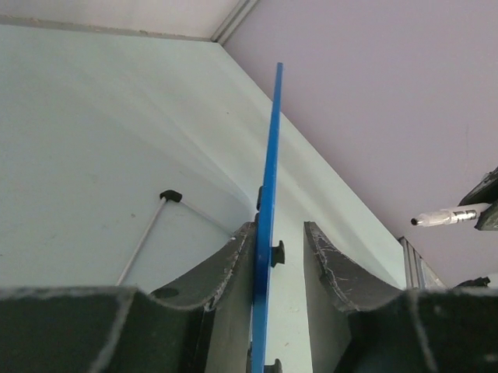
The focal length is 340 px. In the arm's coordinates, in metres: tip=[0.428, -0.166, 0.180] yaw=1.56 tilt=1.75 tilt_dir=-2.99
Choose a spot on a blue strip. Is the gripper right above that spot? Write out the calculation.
Blue strip: pixel (268, 194)
Spot straight below the gripper: (105, 372)
Gap right in the picture ≈ -0.007 m (as if seen from straight overhead; perspective puts the point's pixel right of the landing spot)
Gap up in the picture ≈ 0.021 m
Picture right, in the arm's axes = (cos(yaw), sin(yaw)) = (cos(1.56), sin(1.56)) = (0.011, 1.000)
Picture up, in the arm's axes = (-sin(yaw), cos(yaw)) = (-1.000, 0.011)
Move = gap right * picture right + gap up * picture up = -0.007 * (0.011, 1.000) + 0.021 * (-1.000, 0.011) = (-0.021, -0.007) m
New position = tip + move = (0.428, -0.166) + (-0.021, -0.007) = (0.407, -0.173) m
Distance to move = sqrt((-0.021)^2 + (-0.007)^2) = 0.022 m
Lined up (within 0.02 m)? 0.022 >= 0.02, so no
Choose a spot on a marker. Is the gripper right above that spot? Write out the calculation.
Marker: pixel (467, 213)
Spot straight below the gripper: (105, 372)
Gap right in the picture ≈ 0.116 m
Gap up in the picture ≈ 0.056 m
Picture right, in the arm's axes = (cos(yaw), sin(yaw)) = (cos(1.56), sin(1.56)) = (0.011, 1.000)
Picture up, in the arm's axes = (-sin(yaw), cos(yaw)) = (-1.000, 0.011)
Move = gap right * picture right + gap up * picture up = 0.116 * (0.011, 1.000) + 0.056 * (-1.000, 0.011) = (-0.055, 0.117) m
New position = tip + move = (0.428, -0.166) + (-0.055, 0.117) = (0.373, -0.049) m
Distance to move = sqrt((-0.055)^2 + 0.117^2) = 0.129 m
Lined up (within 0.02 m)? 0.129 >= 0.02, so no
